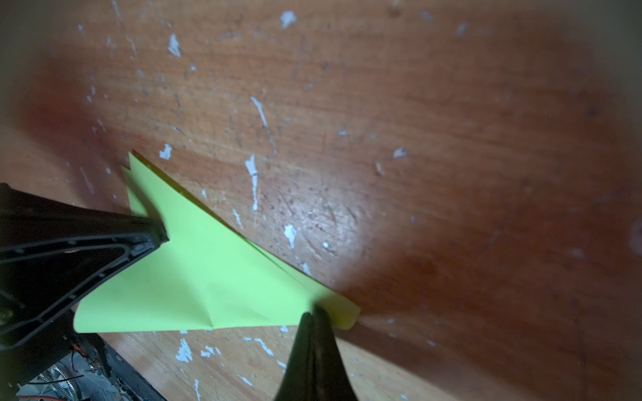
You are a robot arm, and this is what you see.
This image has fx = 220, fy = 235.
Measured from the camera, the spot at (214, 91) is 8.4 cm away.
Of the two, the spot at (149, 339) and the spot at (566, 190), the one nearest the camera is the spot at (566, 190).
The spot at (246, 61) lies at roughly 7.4 cm from the camera.
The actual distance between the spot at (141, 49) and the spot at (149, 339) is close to 22.3 cm.
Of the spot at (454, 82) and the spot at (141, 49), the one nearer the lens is the spot at (454, 82).
